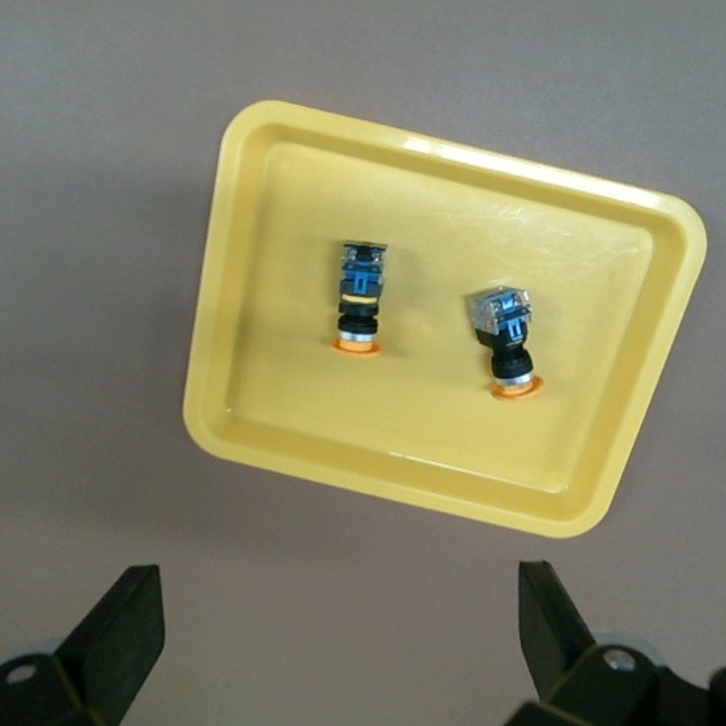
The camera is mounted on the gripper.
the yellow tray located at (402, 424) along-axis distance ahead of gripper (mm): 312
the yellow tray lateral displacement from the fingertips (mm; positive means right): 31
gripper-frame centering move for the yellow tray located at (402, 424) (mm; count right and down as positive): (31, 33)
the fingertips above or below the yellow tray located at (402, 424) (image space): below
